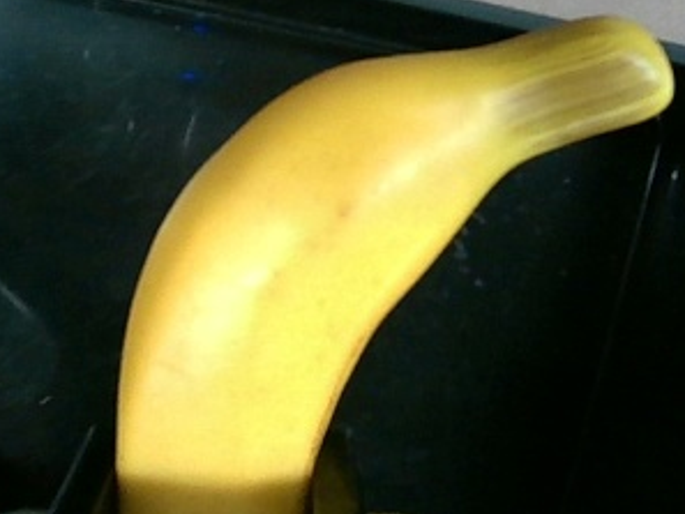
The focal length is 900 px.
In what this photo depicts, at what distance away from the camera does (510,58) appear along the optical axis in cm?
13.1

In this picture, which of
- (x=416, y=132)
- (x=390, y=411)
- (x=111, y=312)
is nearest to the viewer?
(x=416, y=132)

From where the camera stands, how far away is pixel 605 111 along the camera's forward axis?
0.429 feet

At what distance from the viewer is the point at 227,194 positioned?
5.08 inches

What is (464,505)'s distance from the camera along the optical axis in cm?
30.8

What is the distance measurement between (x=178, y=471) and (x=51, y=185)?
15.4 centimetres

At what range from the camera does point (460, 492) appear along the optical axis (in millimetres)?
306

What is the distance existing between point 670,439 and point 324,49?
15.1 cm

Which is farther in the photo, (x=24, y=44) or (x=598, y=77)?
(x=24, y=44)

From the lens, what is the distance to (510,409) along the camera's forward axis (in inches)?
11.86

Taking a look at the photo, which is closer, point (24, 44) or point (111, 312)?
point (24, 44)

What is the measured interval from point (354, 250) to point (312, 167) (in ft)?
0.043

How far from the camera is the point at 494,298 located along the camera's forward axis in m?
0.291

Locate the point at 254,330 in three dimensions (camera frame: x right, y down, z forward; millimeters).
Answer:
(-12, 10, 127)

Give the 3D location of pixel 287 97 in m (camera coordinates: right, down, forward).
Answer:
(-0.009, -0.025, 0.136)

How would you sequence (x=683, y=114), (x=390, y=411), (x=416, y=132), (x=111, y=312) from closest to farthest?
(x=416, y=132) → (x=683, y=114) → (x=111, y=312) → (x=390, y=411)

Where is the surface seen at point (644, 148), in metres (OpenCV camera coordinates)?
(0.095, -0.035, 0.287)

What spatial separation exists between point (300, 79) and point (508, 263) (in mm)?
88

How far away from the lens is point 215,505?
134 mm

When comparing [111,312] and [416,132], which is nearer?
[416,132]

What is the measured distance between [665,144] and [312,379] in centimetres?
19.2

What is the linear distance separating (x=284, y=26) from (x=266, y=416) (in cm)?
15.8

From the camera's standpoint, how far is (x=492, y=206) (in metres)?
0.284
